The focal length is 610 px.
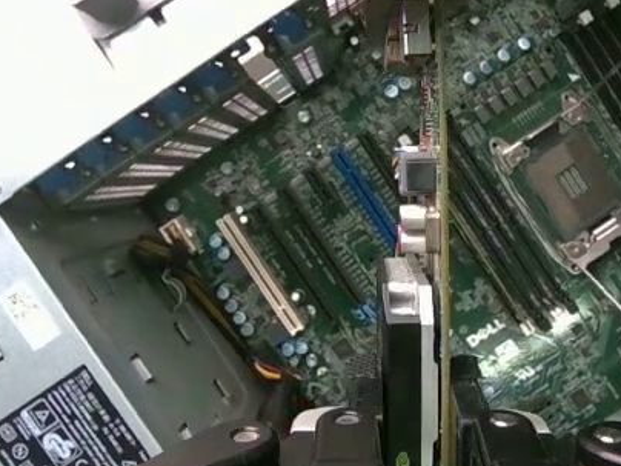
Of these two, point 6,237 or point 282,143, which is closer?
point 6,237

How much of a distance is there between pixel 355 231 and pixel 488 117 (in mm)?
111

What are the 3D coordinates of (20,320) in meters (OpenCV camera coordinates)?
(-0.115, 0.034, 0.258)

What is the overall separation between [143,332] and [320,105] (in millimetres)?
173

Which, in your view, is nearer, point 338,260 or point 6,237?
point 6,237

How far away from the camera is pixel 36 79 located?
0.42 meters

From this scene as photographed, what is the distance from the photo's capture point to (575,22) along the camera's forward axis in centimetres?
35.8

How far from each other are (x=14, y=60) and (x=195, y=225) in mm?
168

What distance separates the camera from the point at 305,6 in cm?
27.0

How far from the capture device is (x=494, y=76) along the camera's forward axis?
371mm

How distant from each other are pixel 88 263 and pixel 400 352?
204mm

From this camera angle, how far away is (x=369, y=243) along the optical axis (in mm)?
389

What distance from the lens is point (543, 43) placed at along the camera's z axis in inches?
14.43

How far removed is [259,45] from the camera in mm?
276

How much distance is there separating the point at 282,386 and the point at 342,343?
65mm

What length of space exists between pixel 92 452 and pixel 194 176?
0.18 meters

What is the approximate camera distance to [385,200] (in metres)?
0.38

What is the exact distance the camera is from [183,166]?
14.94 inches

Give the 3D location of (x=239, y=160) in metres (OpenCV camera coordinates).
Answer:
(-0.045, -0.046, 0.392)

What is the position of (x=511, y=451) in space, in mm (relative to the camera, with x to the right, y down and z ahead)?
(32, 35, 95)
